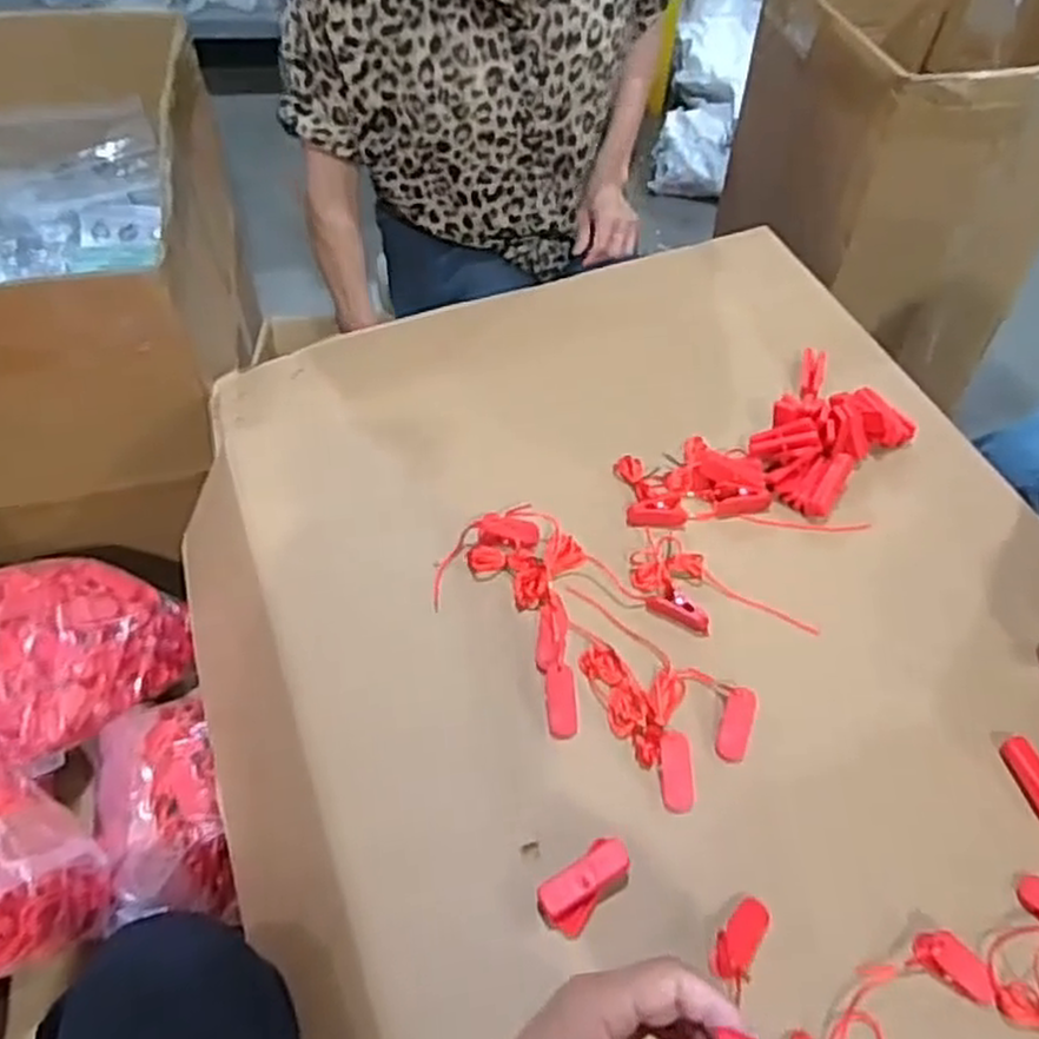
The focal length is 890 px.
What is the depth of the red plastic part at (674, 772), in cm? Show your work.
Endpoints: (671, 729), (680, 814)
Physical span ≈ 5.8 cm
Span in the image = sqrt((680 - 671)^2 + (814 - 729)^2) = 85 px
Depth = focal length * physical span / span in the image = 890 * 5.8 / 85 = 60.7 cm
